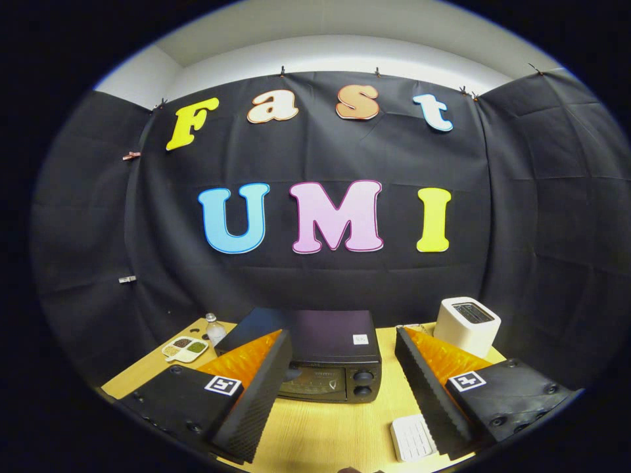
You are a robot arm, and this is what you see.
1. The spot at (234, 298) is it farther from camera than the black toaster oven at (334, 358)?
Yep.
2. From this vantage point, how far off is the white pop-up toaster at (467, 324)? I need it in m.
0.387m.
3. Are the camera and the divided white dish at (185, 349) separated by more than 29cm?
Yep.
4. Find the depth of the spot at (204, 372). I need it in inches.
2.8in.
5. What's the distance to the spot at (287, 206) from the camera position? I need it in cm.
85.2cm.
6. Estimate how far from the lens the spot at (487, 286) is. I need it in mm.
795mm.
